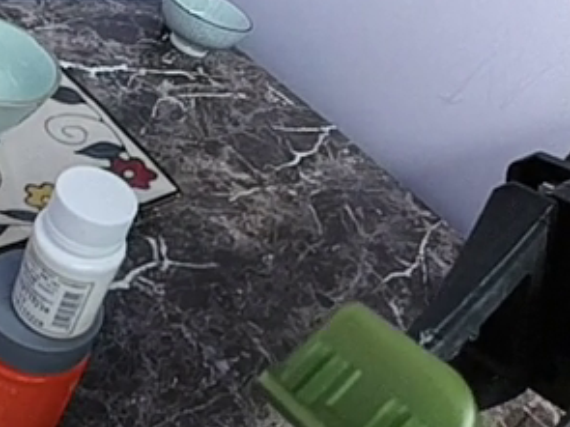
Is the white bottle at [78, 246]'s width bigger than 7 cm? No
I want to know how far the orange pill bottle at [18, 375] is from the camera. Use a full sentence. The distance between the camera and the orange pill bottle at [18, 375] comes out to 24 cm.
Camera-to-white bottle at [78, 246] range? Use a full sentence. Along the camera's viewing axis, the white bottle at [78, 246] is 21 cm out.
